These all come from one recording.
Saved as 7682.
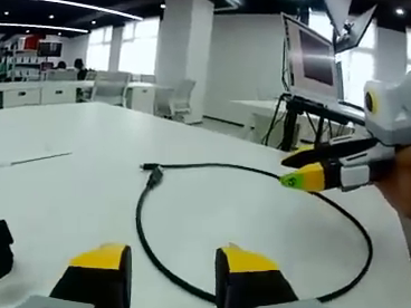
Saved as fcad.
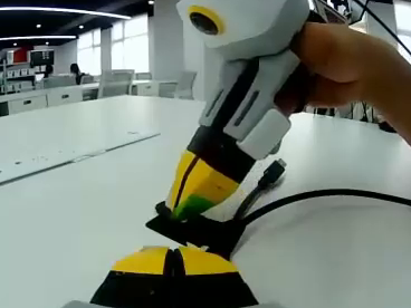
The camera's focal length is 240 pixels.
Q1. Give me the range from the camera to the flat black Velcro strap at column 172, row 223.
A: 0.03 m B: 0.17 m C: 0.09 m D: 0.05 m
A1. B: 0.17 m

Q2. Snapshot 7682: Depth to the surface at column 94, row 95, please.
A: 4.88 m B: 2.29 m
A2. B: 2.29 m

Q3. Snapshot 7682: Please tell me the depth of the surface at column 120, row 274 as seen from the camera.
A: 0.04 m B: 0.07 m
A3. B: 0.07 m

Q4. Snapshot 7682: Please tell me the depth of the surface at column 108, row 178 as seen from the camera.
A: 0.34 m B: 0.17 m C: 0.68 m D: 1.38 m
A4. A: 0.34 m

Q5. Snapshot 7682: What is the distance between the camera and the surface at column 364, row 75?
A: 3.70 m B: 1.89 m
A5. A: 3.70 m

